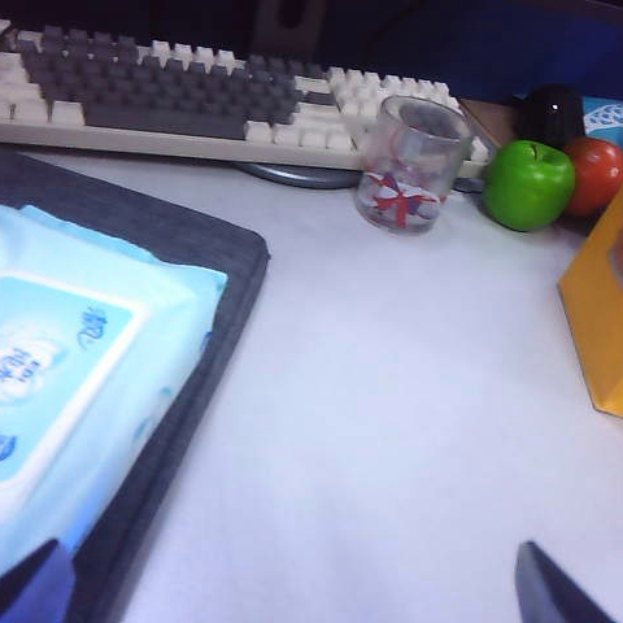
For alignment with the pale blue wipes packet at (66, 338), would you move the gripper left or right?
left

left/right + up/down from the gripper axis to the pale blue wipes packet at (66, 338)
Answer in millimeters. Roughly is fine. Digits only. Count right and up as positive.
[-102, -42]

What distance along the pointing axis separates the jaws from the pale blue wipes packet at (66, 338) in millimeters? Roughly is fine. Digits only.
133

